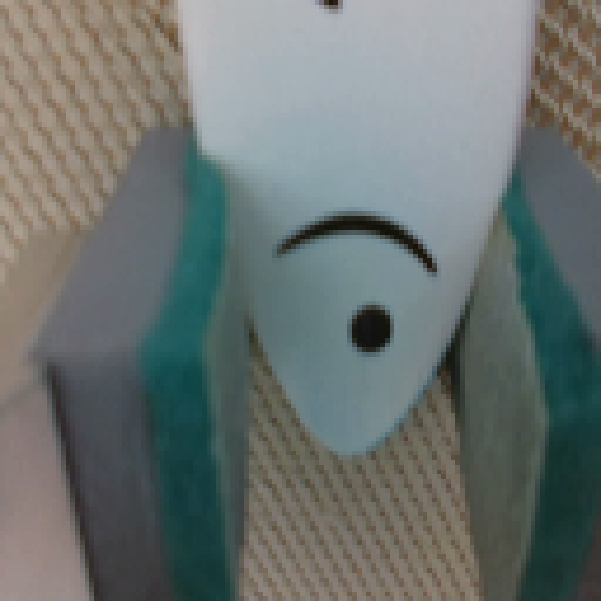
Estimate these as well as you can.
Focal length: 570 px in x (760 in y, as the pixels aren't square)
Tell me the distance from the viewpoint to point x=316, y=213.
6.2 cm.
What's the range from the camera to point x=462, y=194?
6.1 cm.
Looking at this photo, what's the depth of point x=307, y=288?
6.6 cm.
